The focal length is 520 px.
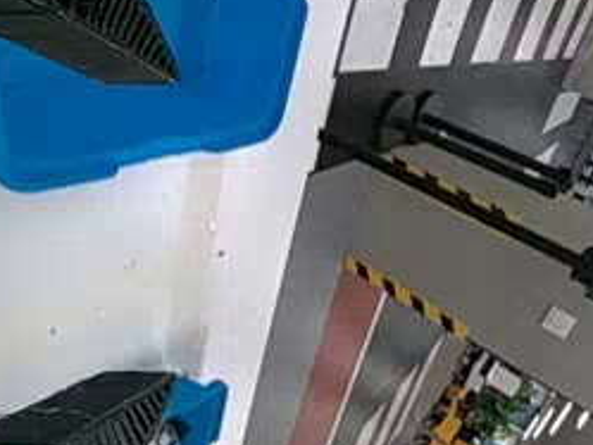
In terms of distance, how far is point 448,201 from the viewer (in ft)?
5.55

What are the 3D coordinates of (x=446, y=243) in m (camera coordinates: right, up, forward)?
(0.764, -0.109, 2.550)

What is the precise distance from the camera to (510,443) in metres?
9.10

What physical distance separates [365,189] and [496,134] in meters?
2.25

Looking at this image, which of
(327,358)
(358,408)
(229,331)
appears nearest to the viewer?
(229,331)

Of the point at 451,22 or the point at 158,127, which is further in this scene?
the point at 451,22

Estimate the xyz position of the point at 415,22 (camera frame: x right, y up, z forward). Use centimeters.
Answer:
(55.0, 92.5, 233.0)

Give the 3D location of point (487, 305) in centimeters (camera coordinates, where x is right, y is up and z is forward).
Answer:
(95.9, -42.1, 249.3)

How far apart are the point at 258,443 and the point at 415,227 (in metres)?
1.79

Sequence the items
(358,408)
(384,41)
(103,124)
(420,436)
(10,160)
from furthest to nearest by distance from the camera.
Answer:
(420,436) > (358,408) > (384,41) > (103,124) > (10,160)

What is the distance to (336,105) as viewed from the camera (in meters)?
2.15

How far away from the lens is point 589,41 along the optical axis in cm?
578.2

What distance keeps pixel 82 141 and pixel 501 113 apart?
4404 millimetres

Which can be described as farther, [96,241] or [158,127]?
[96,241]

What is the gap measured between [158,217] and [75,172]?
0.18 metres

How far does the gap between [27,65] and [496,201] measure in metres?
2.43

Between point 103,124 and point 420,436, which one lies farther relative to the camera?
point 420,436

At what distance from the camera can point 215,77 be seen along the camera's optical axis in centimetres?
45.6

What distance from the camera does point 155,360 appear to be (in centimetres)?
61.6

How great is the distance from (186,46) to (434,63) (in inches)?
99.10

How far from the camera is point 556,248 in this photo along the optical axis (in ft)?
4.92

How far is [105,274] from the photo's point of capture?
0.49 m

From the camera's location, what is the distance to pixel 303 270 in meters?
2.64
